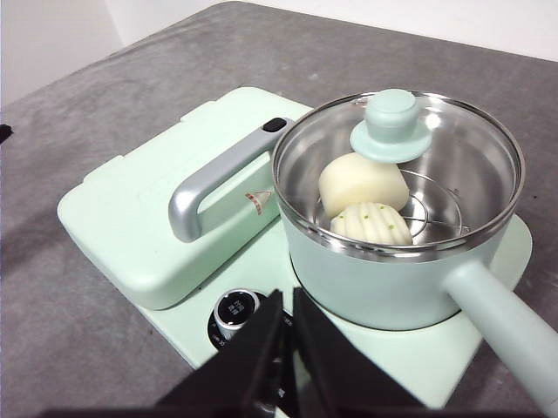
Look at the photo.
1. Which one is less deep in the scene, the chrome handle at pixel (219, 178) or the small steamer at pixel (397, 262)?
The small steamer.
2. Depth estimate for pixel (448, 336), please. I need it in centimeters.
It's about 26.3 cm away.
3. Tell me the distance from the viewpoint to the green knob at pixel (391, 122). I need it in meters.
I'd estimate 0.228 m.
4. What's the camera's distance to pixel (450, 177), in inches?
Maybe 12.0 in.
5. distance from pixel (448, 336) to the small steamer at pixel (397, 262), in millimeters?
Estimated: 88 mm.
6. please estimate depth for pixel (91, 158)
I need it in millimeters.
Looks like 557 mm.
